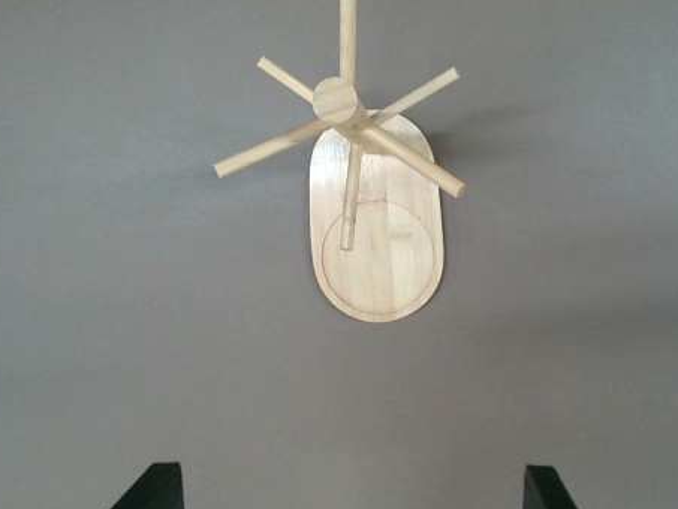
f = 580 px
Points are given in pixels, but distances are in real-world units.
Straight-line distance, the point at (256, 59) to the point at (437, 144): 20.5cm.
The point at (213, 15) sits 61.1cm from the camera.
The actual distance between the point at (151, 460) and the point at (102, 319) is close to 17.1cm.
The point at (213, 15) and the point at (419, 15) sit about 21.0cm from each other.
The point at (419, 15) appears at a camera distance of 58.7cm.
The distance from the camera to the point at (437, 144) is 59.8cm.
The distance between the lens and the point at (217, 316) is 64.6cm.
